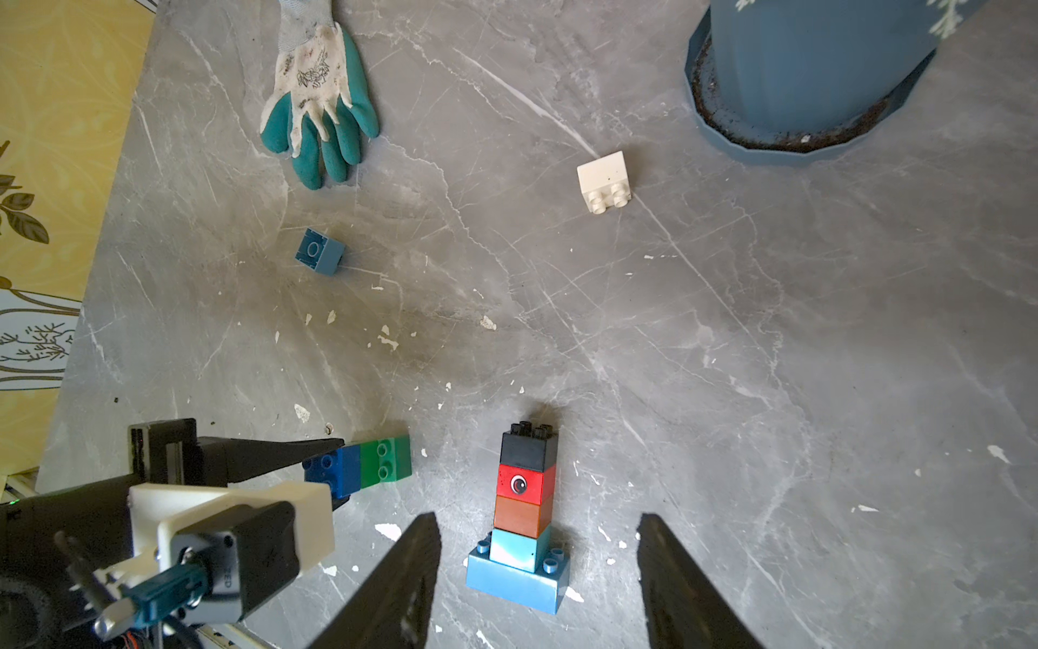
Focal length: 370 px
Input: Which sits closer to the camera, the long blue base brick at (513, 584) or the blue plant pot at (814, 84), in this frame?
Output: The blue plant pot
Input: How wide does the white brick at (603, 180) measure?
Output: Around 0.032 m
Input: Which has the lower depth value, the loose blue square brick at (321, 251) or the grey marble tabletop at (786, 337)?
Output: The grey marble tabletop
Input: Please report the distance between the lens and the white brick at (603, 180).
Output: Around 0.250 m
